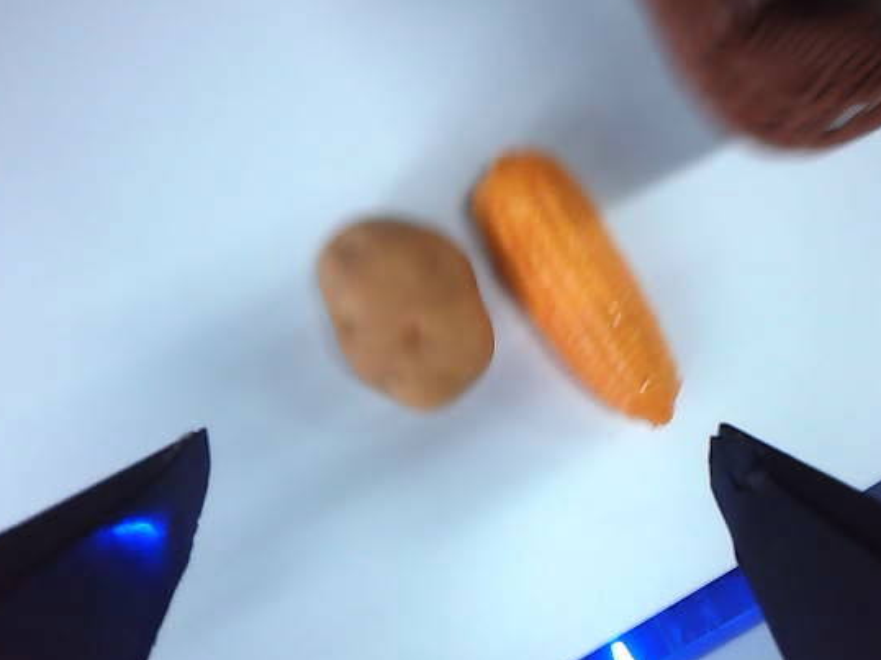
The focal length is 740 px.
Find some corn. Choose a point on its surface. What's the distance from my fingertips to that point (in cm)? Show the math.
Where the fingertips would meet: at (462, 452), depth ≈ 13.3 cm
Corn: at (557, 259), depth ≈ 30.2 cm
Forward = object depth − fingertip depth = 30.2 − 13.3 = 16.9 cm
Right of the fingertips ≈ 3.9 cm
Down from the fingertips ≈ -4.4 cm
Distance = √(forward² + right² + down²) = √(16.9² + 3.9² + (-4.4)²) = 17.9 cm
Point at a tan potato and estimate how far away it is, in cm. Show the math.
Location: (402, 292)
Edge pixels: (338, 335), (478, 288)
Span in the image = √((478 − 338)² + (335 − 288)²) = 148 px
Real span ≈ 5.9 cm
Distance = focal length × real span / span in the image = 740 × 5.9 / 148 = 29.5 cm
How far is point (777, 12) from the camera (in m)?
0.308
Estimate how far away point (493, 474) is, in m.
0.339
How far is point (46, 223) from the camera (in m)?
0.371
